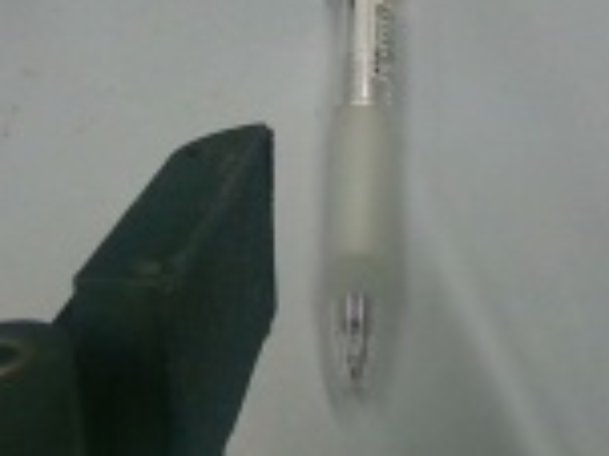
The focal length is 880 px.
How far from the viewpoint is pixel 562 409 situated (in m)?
0.15

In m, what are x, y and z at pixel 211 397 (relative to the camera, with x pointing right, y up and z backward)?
(-0.008, -0.015, -0.082)

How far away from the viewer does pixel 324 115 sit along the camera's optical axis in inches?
7.31

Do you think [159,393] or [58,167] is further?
[58,167]

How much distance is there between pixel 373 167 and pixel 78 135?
0.06m

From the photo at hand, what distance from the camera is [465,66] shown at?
0.19m

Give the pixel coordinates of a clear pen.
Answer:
(364,94)

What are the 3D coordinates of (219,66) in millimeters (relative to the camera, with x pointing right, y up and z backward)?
(-18, 36, -195)

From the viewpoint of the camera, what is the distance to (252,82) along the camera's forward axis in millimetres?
192

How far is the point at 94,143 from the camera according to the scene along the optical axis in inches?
7.47

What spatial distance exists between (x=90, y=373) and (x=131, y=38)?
140mm

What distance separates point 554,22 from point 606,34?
12mm

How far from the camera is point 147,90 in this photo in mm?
194

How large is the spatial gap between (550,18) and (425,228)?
6.0 cm

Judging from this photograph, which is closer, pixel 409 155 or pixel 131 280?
pixel 131 280

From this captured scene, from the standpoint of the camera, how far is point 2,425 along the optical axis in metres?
0.07

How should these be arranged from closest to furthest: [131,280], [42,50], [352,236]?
[131,280] → [352,236] → [42,50]

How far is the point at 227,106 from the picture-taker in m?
0.19
